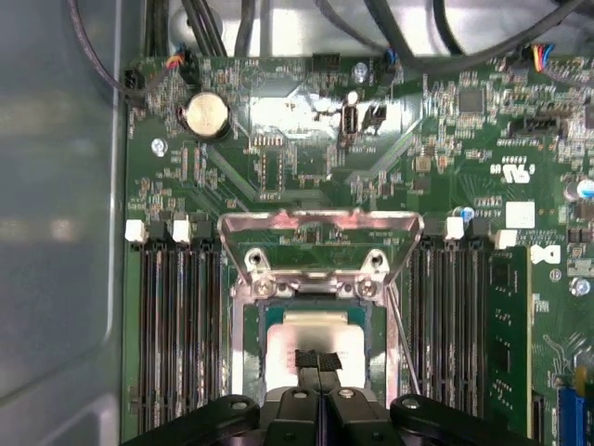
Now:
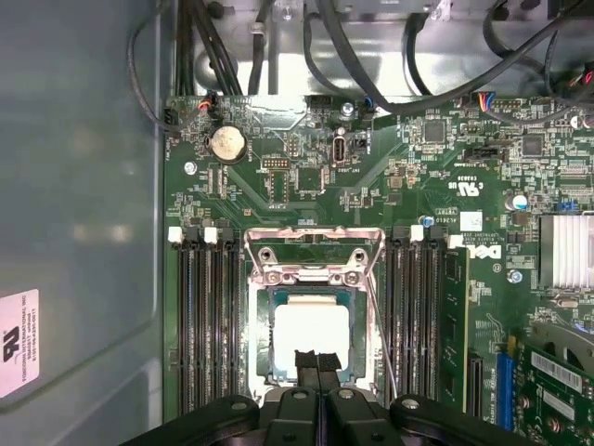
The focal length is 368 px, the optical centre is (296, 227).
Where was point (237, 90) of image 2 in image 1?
[220, 51]
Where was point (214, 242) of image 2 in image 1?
[187, 240]
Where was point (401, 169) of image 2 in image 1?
[429, 148]
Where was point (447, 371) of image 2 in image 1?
[498, 413]
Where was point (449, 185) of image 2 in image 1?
[491, 168]
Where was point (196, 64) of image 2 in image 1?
[171, 23]
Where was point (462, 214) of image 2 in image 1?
[509, 205]
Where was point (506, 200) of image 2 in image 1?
[565, 187]
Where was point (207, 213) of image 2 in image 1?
[180, 204]
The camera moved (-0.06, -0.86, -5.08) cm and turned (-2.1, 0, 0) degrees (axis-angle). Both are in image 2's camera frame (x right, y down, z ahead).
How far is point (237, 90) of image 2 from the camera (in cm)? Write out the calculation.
In image 1: (220, 51)
Lens distortion: small
With the camera's turn undone = (220, 51) rotated by (2.1, 0, 0) degrees = (219, 34)
Parallax in y = 34 − 90 = -56 px
Pixels from centre = 34 − 227 = -193 px
Depth = (focal length × move down − pixels from centre × move ahead) ÷ parallax = (368 × (-0.86) − (-193) × (-5.08)) ÷ (-56) = (-316.48 − 980.44) ÷ (-56) = -1296.92 ÷ (-56) = 23.2 cm
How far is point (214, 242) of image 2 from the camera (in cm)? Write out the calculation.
In image 1: (187, 240)
Lens distortion: small
With the camera's turn undone = (187, 240) rotated by (2.1, 0, 0) degrees = (187, 227)
Parallax in x = 187 − 214 = -27 px
Pixels from centre = 187 − 296 = -109 px
Depth = (focal length × move right − pixels from centre × move ahead) ÷ parallax = (368 × (-0.06) − (-109) × (-5.08)) ÷ (-27) = (-22.08 − 553.72) ÷ (-27) = -575.8 ÷ (-27) = 21.3 cm
